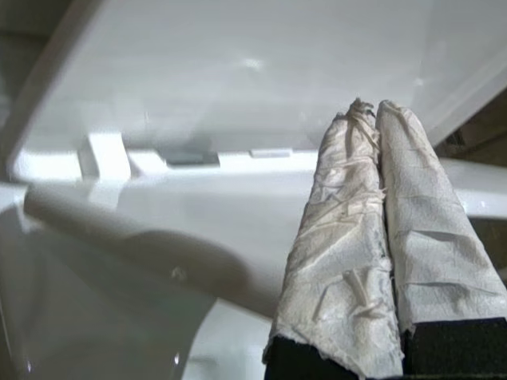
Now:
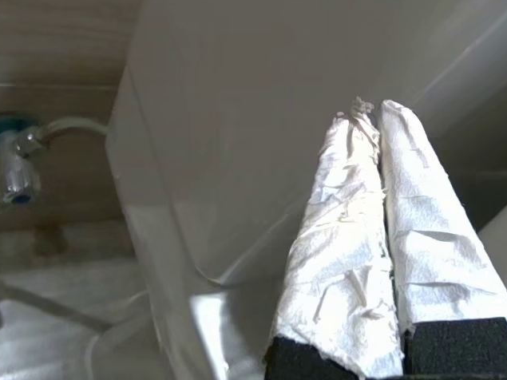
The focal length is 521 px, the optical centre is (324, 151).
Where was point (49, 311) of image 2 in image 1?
out of view
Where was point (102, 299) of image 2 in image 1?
out of view
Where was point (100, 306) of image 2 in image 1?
out of view
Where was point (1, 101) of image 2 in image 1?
out of view
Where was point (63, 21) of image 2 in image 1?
out of view
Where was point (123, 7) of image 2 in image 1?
out of view
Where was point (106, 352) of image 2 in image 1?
out of view
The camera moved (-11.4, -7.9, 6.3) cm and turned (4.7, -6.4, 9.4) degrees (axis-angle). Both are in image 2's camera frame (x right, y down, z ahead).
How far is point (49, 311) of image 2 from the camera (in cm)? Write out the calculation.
In image 1: out of view, so can't triangulate
Depth by eye ≈ 58.4 cm
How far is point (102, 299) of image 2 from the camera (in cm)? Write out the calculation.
In image 1: out of view, so can't triangulate
Depth by eye ≈ 61.9 cm
